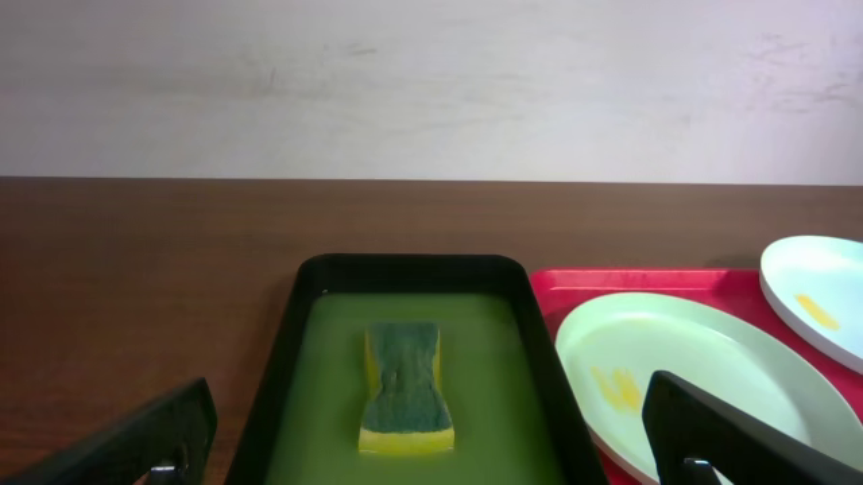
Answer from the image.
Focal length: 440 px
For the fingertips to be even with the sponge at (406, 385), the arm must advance 13.7 cm.
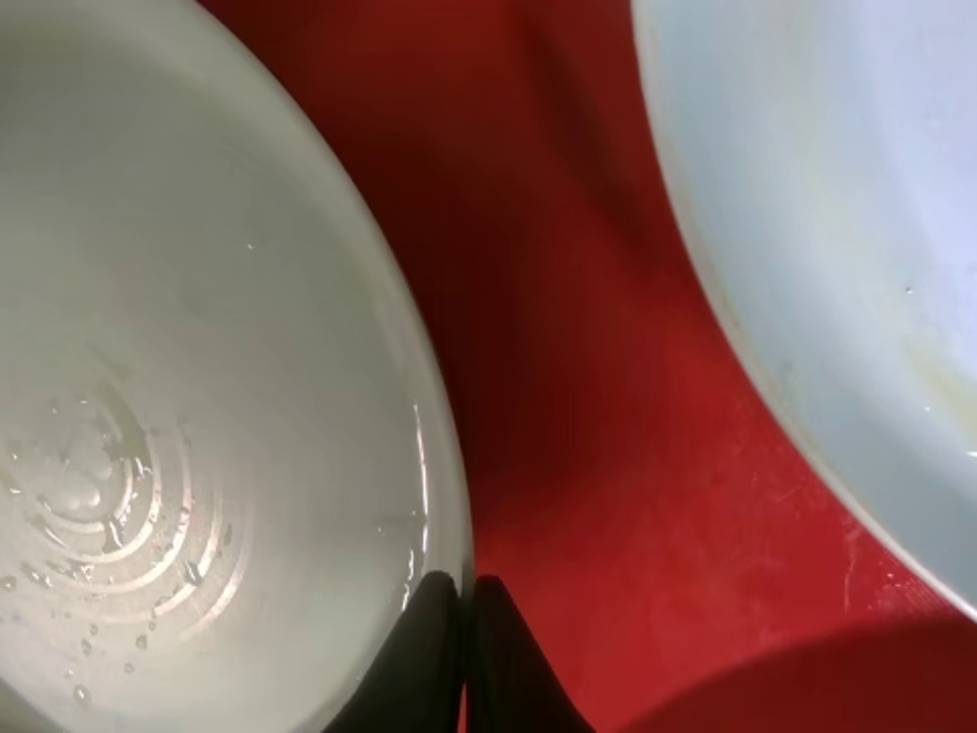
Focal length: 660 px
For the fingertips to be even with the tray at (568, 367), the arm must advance 1.9 cm.
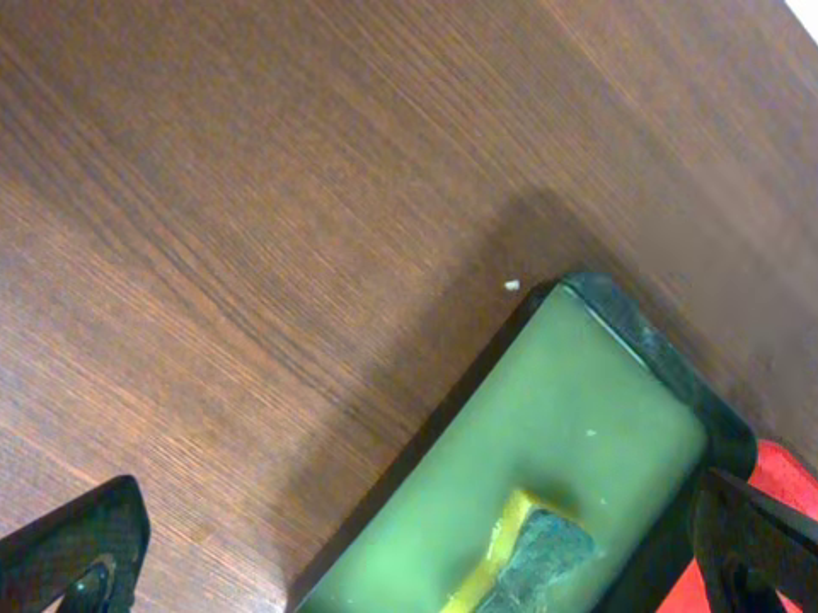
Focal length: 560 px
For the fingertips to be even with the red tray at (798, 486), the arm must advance 23.6 cm.
